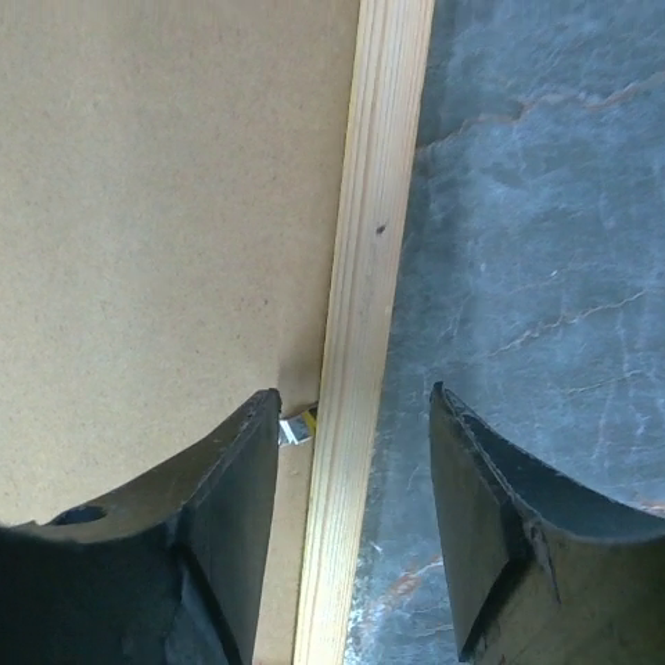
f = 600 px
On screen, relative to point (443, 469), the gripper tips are higher.
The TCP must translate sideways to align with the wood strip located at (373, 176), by 0.5 cm right.
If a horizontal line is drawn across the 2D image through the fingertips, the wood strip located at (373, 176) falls above it.
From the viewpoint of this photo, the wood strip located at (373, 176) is 13.8 cm away.
